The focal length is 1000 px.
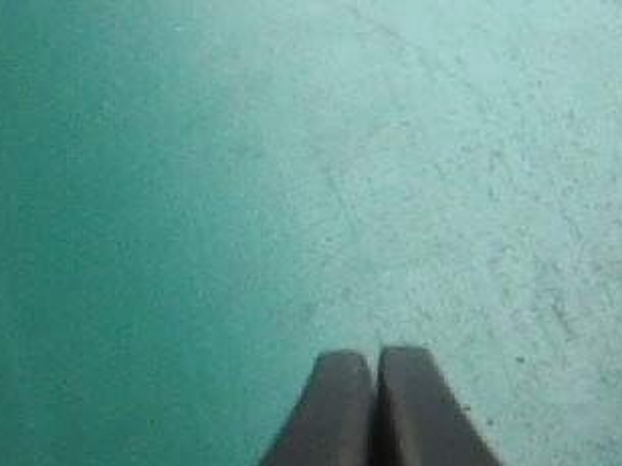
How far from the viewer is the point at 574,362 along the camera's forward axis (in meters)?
0.41

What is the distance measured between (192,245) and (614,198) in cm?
18.2

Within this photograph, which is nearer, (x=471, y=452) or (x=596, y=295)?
(x=471, y=452)

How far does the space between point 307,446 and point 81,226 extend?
35.5 cm

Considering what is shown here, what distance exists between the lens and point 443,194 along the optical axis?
0.43m

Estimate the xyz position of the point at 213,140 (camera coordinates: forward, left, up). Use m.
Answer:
(0.442, 0.043, 0.041)

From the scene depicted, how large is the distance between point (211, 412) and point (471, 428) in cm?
32.0

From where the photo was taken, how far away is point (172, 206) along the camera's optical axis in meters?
0.43

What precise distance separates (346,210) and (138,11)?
136 mm

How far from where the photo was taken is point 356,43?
45.3 cm

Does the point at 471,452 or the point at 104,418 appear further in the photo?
the point at 104,418

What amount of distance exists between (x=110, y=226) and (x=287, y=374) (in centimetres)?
10.0

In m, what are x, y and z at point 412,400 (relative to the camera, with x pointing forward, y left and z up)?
(0.102, -0.010, -0.017)

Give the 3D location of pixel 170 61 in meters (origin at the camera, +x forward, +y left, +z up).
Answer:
(0.453, 0.064, 0.078)

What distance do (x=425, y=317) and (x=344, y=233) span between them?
0.164 feet

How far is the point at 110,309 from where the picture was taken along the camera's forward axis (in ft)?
1.39

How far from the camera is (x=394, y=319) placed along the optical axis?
417mm

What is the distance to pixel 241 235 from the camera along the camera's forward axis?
42.9cm

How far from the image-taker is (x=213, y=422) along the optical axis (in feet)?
1.33

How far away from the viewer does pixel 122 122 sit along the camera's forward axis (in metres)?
0.45

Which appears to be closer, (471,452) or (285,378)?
(471,452)
